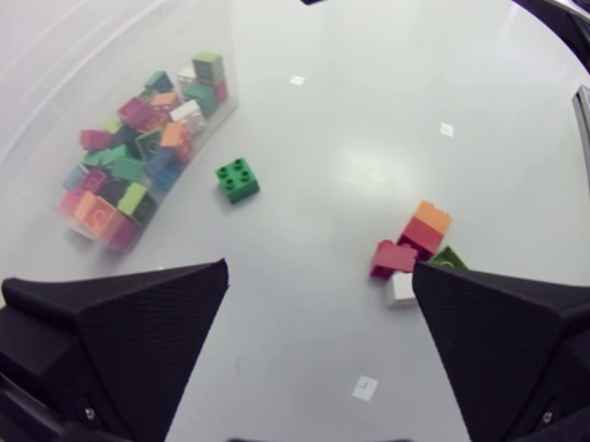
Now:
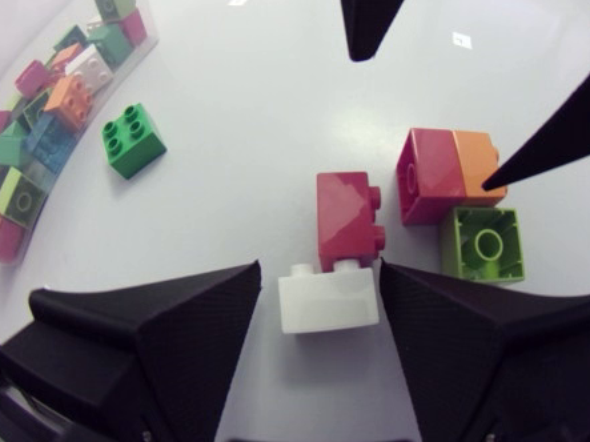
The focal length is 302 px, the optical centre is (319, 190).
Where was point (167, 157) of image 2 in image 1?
[261, 194]
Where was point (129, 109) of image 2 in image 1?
[237, 161]
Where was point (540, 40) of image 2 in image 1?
[512, 118]
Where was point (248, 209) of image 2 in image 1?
[316, 229]
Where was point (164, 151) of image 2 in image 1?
[258, 189]
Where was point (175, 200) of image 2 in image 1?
[269, 220]
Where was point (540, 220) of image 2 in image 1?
[482, 246]
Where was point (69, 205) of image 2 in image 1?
[181, 216]
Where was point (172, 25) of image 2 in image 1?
[247, 88]
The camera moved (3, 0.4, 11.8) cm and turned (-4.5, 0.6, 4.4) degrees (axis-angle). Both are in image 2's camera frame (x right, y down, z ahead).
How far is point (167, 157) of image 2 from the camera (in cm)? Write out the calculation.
In image 1: (261, 194)
Lens distortion: too large to triangulate
Estimated depth ≈ 15.7 cm
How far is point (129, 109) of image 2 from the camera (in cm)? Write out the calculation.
In image 1: (237, 161)
Lens distortion: too large to triangulate
Estimated depth ≈ 14.8 cm
